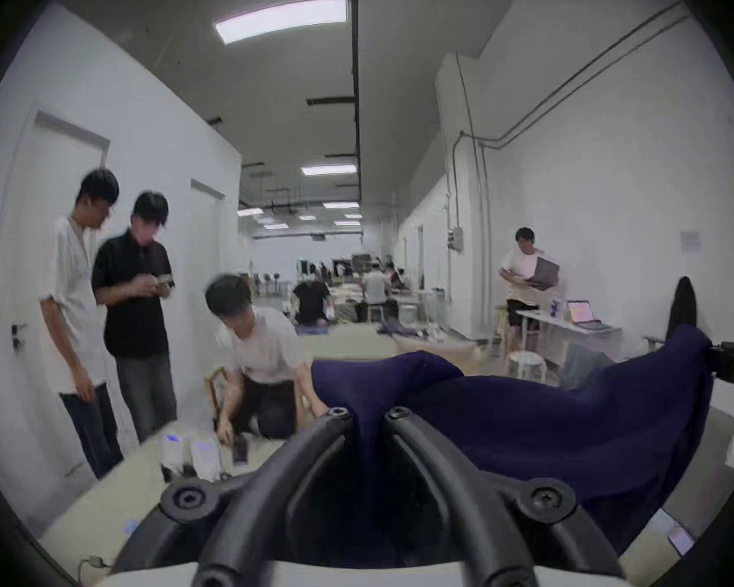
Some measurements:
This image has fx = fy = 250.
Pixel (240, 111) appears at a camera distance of 14.7 ft.
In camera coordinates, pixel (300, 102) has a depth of 15.2 ft.
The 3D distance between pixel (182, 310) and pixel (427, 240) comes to 17.3 ft.
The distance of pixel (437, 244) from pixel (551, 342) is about 10.4 ft.
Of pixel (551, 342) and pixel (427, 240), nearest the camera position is pixel (551, 342).
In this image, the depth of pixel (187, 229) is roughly 7.2 ft.
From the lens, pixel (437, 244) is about 16.5 ft away.
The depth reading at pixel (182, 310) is 7.0 ft.
